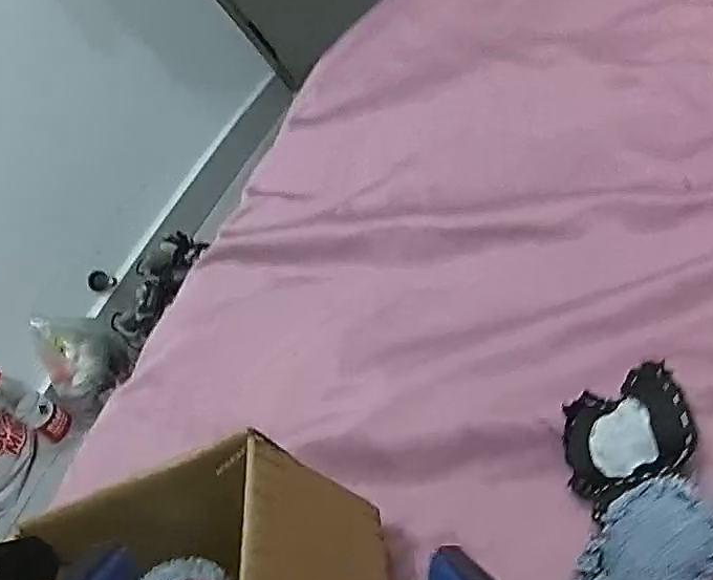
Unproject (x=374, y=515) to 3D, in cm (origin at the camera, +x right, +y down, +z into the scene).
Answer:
(0.8, 9.0, 30.8)

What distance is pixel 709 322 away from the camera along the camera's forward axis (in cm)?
30.2

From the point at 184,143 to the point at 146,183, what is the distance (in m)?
0.126

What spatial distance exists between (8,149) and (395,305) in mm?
1163

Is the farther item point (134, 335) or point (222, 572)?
point (134, 335)

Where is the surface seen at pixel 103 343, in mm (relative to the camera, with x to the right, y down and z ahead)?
(-441, 89, 1320)

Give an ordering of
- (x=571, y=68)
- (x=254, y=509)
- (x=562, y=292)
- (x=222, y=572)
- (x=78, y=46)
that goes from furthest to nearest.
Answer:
(x=78, y=46) > (x=571, y=68) > (x=562, y=292) > (x=222, y=572) > (x=254, y=509)

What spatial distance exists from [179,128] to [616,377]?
1.429 m

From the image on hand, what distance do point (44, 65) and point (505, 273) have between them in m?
1.260

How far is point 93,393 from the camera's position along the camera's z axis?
131.1cm

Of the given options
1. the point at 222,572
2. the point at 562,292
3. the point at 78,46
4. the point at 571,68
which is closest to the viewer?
the point at 222,572

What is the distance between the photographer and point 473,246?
418 millimetres

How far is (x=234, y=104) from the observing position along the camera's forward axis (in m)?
1.701

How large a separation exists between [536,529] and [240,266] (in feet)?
1.007

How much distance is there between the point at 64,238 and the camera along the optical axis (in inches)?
56.49

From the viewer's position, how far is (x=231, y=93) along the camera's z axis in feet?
5.553

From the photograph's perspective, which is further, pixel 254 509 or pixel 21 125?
pixel 21 125

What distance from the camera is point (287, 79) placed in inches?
69.85

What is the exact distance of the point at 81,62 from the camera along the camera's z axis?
1431 millimetres

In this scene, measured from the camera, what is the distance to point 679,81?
0.406 m

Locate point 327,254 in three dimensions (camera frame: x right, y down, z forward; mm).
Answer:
(-18, -22, 488)

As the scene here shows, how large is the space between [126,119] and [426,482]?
134.5cm

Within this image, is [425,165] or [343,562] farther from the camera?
[425,165]
